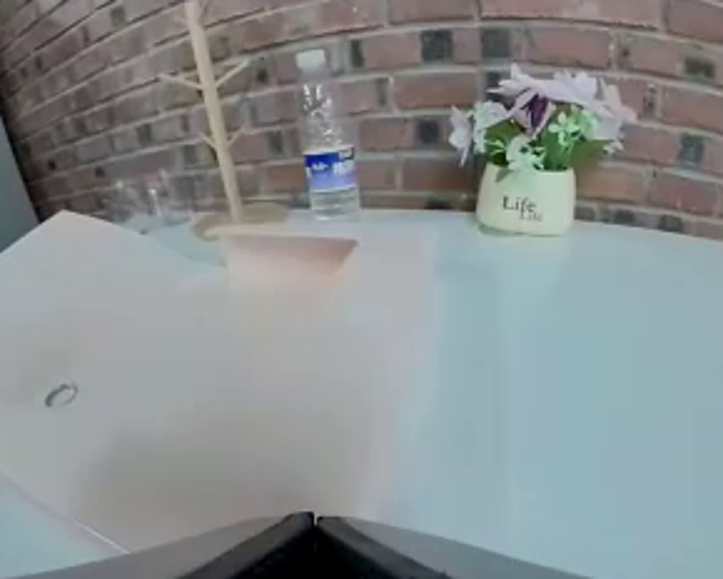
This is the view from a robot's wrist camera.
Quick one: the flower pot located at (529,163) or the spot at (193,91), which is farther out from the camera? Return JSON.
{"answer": "spot at (193,91)"}
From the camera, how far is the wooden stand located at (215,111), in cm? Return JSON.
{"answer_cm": 50.6}
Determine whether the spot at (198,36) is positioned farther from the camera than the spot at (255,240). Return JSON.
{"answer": true}
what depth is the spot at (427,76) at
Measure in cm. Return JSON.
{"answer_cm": 49.4}
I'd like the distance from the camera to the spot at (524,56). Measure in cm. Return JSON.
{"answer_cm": 44.7}
